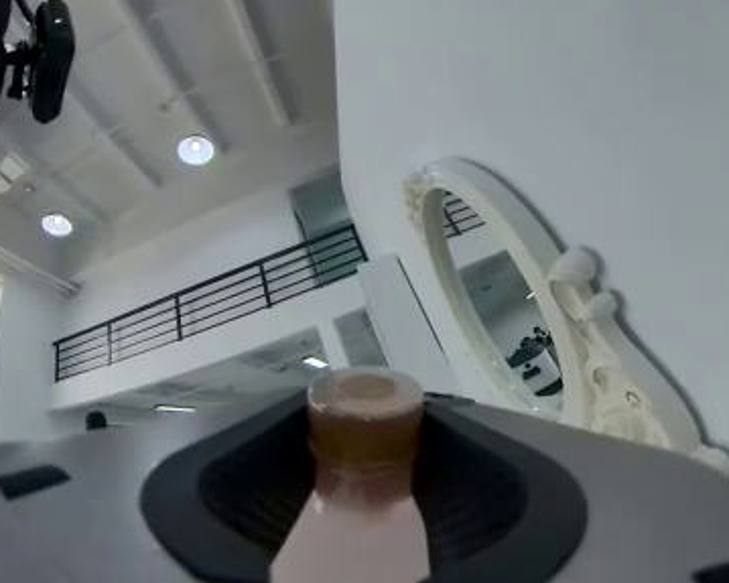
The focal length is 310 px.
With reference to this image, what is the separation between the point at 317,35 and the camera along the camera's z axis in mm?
3713

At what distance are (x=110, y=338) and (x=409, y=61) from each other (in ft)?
19.149

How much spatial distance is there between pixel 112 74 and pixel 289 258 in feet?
13.024

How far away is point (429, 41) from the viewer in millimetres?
462

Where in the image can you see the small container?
[346,571]

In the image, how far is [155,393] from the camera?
14.159ft

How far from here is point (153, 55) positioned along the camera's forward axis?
304.1 centimetres

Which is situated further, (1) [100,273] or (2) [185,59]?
(1) [100,273]

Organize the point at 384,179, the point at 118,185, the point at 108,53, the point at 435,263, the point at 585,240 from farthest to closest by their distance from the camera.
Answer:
the point at 118,185
the point at 108,53
the point at 384,179
the point at 435,263
the point at 585,240

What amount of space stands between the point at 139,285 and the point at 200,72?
12.008ft

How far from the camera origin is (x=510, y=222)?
1.402 ft

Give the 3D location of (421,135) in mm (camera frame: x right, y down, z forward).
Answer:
(152, -408, 727)

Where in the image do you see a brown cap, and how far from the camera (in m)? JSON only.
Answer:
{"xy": [364, 431], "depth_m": 0.093}

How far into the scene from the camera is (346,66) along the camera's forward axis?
3.661 ft

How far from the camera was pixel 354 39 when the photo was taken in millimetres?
863

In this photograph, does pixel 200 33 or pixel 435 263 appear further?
pixel 200 33

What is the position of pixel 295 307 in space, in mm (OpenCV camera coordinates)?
(-915, 228, 4044)

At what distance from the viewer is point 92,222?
16.249 ft

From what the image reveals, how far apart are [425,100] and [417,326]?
4.091 ft
